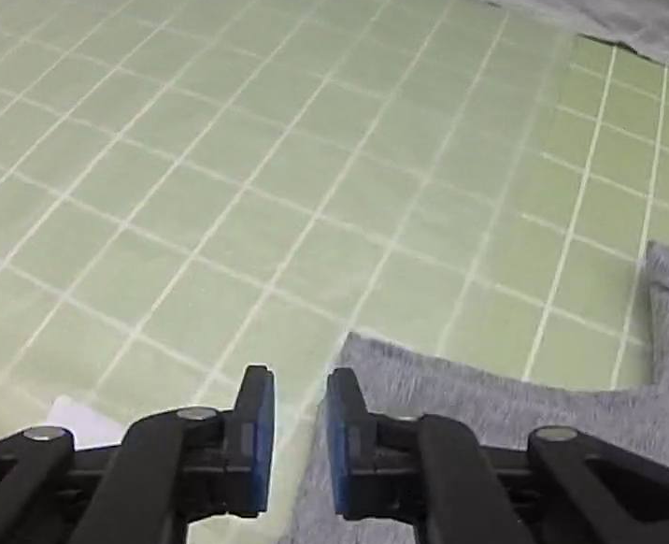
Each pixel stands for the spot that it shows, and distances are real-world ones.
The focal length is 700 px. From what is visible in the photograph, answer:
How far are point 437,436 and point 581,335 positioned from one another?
0.730ft

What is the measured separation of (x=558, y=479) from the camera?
3.31 inches

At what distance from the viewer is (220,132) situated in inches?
14.12

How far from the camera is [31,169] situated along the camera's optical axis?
1.102ft

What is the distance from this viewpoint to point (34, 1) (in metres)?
0.425

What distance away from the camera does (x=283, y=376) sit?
0.279m

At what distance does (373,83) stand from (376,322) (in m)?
0.157

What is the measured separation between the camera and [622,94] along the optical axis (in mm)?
402

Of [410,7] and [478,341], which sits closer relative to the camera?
[478,341]

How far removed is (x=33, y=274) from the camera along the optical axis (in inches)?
11.77

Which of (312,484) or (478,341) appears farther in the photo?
(478,341)

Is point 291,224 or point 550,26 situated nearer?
point 291,224

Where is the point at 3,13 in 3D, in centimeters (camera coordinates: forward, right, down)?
(41.8, -22.8, -17.5)

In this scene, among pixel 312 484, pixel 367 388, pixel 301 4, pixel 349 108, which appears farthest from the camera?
pixel 301 4

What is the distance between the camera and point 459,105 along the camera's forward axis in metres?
0.383

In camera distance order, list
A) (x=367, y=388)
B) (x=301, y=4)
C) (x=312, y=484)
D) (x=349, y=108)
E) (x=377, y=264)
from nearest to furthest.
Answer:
(x=312, y=484) < (x=367, y=388) < (x=377, y=264) < (x=349, y=108) < (x=301, y=4)

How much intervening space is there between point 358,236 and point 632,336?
0.136m

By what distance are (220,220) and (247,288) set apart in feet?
0.134

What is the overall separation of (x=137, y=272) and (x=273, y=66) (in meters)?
0.157

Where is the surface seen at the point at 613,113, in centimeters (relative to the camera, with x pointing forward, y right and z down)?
(39.1, 16.9, -9.3)

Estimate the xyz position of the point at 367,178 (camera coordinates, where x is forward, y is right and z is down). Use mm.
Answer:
(345, 17, -46)

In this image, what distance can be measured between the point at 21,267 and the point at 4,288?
0.043 ft

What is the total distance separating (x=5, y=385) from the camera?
0.265m
